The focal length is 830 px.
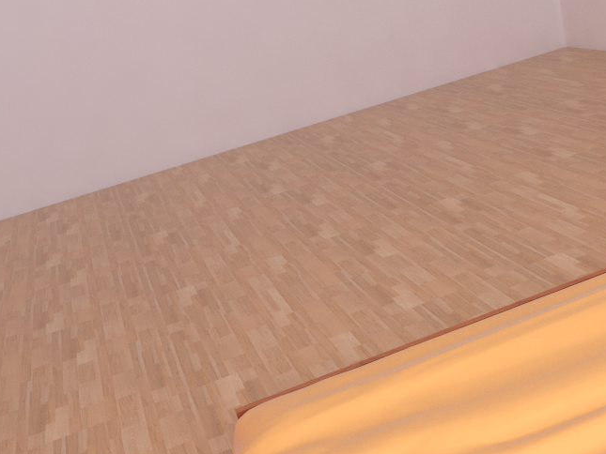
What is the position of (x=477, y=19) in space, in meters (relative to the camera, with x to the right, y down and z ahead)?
(1.18, -1.40, 5.53)

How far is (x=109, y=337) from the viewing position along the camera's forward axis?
2.99m

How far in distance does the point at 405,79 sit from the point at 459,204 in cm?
229

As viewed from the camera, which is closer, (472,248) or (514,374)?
(514,374)

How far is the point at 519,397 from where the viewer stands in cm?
146

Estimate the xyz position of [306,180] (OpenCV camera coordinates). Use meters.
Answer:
(0.02, -0.24, 4.23)

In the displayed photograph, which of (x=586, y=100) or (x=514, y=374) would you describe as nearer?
(x=514, y=374)

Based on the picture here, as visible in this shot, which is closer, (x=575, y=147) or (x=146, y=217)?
(x=575, y=147)

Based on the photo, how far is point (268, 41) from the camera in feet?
16.9

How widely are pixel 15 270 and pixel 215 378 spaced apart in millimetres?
1851

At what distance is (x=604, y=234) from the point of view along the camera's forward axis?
279 cm

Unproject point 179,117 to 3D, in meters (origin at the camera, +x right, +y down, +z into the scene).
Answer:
(-0.76, -0.67, 5.12)

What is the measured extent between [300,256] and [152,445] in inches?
46.6

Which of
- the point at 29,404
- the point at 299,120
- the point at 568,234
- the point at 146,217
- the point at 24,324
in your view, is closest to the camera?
the point at 29,404

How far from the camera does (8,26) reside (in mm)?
4707

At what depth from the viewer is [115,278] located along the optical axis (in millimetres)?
3554

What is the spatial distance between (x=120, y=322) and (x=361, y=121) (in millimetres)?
2507

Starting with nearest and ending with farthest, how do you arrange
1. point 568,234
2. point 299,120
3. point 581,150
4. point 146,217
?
point 568,234 < point 581,150 < point 146,217 < point 299,120

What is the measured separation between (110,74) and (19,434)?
290 centimetres

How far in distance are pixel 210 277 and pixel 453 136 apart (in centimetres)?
169

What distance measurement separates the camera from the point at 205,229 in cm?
388

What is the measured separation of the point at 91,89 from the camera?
16.2 feet

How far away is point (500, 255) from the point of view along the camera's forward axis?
2836 mm
